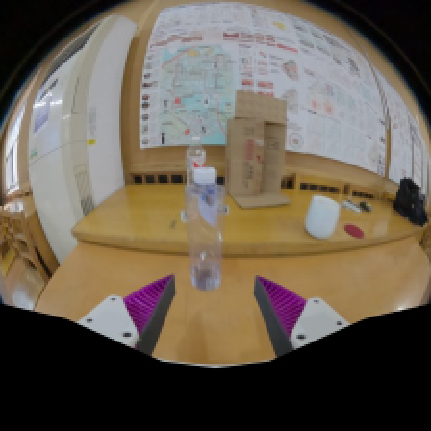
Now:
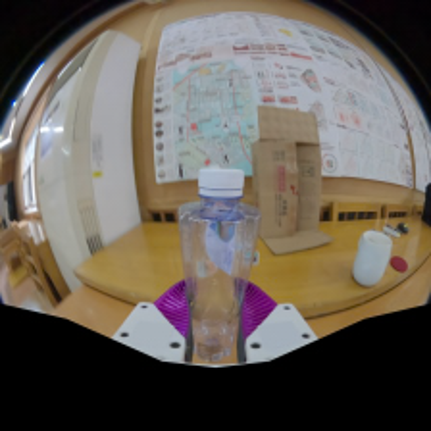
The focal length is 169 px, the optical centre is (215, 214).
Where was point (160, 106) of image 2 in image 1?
[148, 81]
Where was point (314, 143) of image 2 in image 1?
[281, 123]
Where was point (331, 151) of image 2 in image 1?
[299, 130]
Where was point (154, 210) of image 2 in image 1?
[136, 173]
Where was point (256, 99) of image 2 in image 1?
[236, 81]
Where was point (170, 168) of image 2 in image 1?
[153, 136]
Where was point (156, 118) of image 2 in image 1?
[144, 91]
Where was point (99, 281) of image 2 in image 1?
[98, 234]
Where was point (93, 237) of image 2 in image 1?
[86, 199]
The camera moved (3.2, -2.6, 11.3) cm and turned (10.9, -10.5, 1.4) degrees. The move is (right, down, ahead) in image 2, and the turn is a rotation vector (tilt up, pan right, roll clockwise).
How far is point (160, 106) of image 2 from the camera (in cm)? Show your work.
In image 1: (148, 81)
Lens distortion: too large to triangulate
Depth by eye ≈ 64.5 cm
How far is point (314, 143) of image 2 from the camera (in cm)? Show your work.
In image 1: (281, 123)
Lens distortion: too large to triangulate
Depth by eye ≈ 43.0 cm
